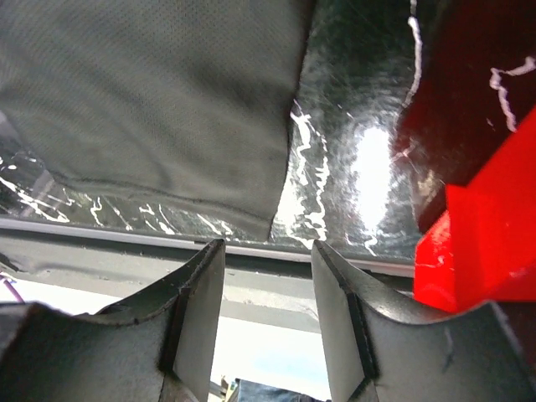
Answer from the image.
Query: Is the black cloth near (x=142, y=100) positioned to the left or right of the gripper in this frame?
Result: Left
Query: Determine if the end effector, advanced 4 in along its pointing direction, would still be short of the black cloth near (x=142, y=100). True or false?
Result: False
